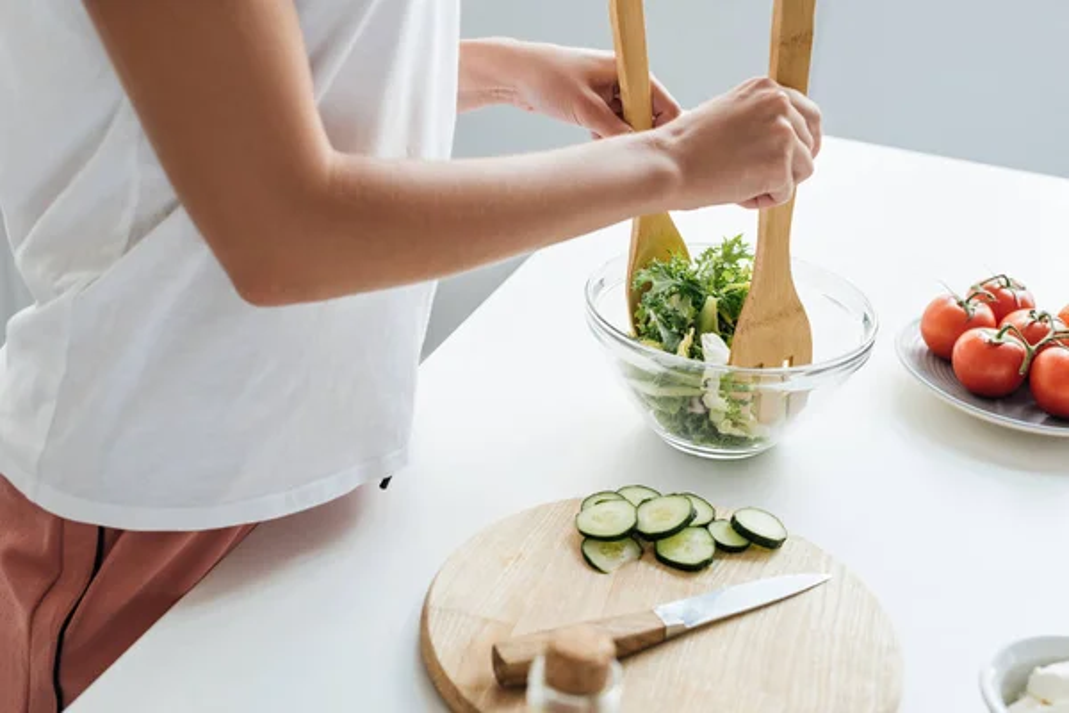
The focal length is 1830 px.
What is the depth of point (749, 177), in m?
1.278
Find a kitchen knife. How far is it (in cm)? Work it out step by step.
Position in the image: (660, 621)
Edge pixels: (496, 667), (827, 574)
Size in pixels = sqrt((827 - 496)**2 + (667 - 574)**2) = 344 px
Actual size ~ 22.8 cm
Depth = focal length * actual size / size in pixels = 1830 * 22.8 / 344 = 121.3 cm
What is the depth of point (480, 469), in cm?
142.8
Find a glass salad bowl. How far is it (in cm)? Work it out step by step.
Position in the image: (722, 387)
Edge pixels: (615, 369), (868, 359)
Size in pixels = sqrt((868 - 615)**2 + (369 - 359)**2) = 253 px
Actual size ~ 19.6 cm
Depth = focal length * actual size / size in pixels = 1830 * 19.6 / 253 = 141.8 cm
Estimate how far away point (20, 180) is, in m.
1.262
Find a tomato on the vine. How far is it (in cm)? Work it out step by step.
Position in the image: (991, 362)
Edge pixels: (954, 355), (1027, 368)
Size in pixels = sqrt((1027 - 954)**2 + (368 - 355)**2) = 74 px
Actual size ~ 6.2 cm
Depth = focal length * actual size / size in pixels = 1830 * 6.2 / 74 = 153.3 cm
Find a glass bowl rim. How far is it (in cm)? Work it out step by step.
Position in the image: (718, 368)
Edge pixels: (587, 314), (875, 339)
Size in pixels = sqrt((875 - 587)**2 + (339 - 314)**2) = 289 px
Actual size ~ 22.5 cm
Depth = focal length * actual size / size in pixels = 1830 * 22.5 / 289 = 142.5 cm
